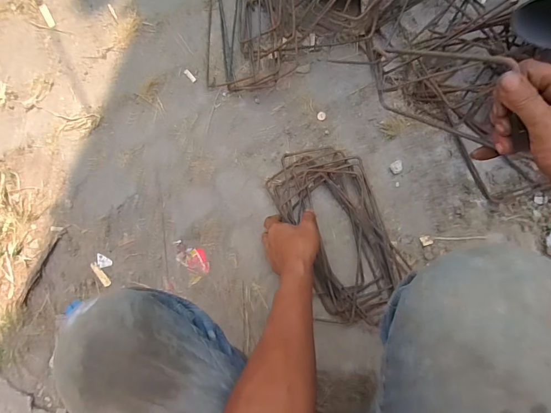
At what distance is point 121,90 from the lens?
69.6cm

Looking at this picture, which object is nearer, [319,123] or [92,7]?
[319,123]

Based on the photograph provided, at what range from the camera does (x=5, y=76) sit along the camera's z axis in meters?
0.719

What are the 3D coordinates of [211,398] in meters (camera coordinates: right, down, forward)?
(-0.062, 0.184, 0.338)

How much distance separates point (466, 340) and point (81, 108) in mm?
753

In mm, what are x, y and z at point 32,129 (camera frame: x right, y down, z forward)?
(-497, -158, 702)

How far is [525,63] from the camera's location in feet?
1.059

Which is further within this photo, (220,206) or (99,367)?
(220,206)

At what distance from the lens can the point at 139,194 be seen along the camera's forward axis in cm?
66.6

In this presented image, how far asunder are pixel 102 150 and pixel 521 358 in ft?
2.325

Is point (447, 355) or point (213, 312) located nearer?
point (447, 355)

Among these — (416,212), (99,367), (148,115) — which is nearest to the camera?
(99,367)

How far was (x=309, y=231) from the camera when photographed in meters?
0.512

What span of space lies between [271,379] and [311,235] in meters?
0.217

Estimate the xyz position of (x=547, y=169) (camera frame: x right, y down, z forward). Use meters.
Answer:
(0.230, -0.031, 0.311)

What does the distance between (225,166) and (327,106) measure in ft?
0.702

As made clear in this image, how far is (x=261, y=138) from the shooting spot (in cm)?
65.8

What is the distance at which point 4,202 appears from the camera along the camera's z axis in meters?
0.706

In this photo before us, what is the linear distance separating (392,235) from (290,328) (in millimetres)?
304

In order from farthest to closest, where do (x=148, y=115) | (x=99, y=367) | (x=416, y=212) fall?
(x=148, y=115), (x=416, y=212), (x=99, y=367)

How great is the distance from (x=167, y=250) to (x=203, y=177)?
0.503ft

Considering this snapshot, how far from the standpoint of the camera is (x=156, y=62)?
689mm

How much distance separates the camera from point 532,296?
0.708ft
